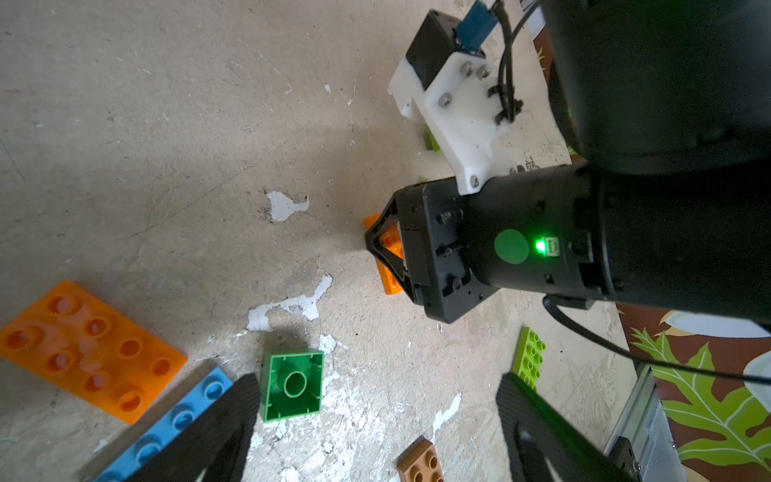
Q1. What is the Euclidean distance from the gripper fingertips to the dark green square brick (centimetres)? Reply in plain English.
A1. Straight-line range from the fingertips to the dark green square brick: 8.7 cm.

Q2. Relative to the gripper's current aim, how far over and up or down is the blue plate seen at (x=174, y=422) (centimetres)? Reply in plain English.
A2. Aiming the tool tip at the blue plate without moving forward requires 10.1 cm to the left and 4.6 cm down.

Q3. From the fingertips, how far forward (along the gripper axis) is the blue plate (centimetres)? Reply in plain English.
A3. The along-axis distance from the fingertips to the blue plate works out to 1.7 cm.

